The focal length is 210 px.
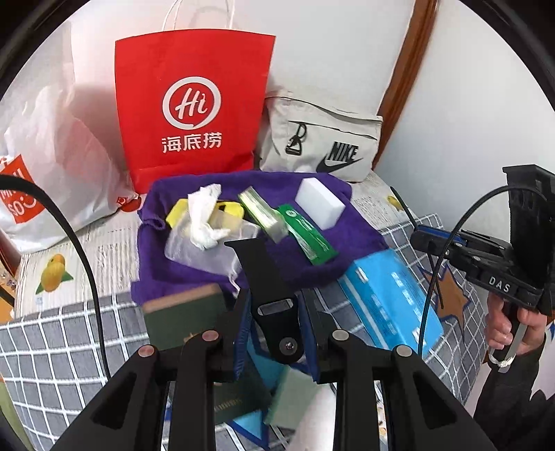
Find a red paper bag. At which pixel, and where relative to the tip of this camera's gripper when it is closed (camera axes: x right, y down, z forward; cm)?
[194, 104], offset (-11.3, -23.1, 11.5)

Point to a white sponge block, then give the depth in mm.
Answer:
[321,203], 336 mm

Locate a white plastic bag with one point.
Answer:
[52, 149]

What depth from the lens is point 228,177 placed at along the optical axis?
1.128ft

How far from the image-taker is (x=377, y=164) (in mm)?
701

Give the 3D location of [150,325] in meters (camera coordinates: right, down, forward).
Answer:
(-0.106, 0.072, 0.150)

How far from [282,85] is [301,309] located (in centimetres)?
49.9

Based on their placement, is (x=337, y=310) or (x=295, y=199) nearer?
(x=337, y=310)

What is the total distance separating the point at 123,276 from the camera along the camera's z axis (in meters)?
0.23

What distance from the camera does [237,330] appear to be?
8.3cm

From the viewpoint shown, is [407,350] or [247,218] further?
[247,218]

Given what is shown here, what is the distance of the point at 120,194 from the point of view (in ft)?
0.97

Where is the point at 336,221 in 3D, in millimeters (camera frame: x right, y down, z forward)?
(106, -33, 350)

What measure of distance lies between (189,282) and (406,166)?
0.73m

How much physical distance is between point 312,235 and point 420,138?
0.56 metres

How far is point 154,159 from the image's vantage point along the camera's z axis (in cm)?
28.7

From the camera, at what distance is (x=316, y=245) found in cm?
31.8

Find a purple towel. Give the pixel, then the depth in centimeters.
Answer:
(295, 257), 29.9 centimeters

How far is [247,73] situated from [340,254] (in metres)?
0.31

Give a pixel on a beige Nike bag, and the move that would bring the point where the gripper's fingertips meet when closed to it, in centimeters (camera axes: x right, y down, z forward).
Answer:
(323, 146), offset (9.7, -22.1, 25.2)

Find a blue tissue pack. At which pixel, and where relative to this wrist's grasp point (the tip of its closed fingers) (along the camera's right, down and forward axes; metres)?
[389, 298], offset (0.140, 0.036, 0.095)

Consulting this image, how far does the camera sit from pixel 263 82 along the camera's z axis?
257mm
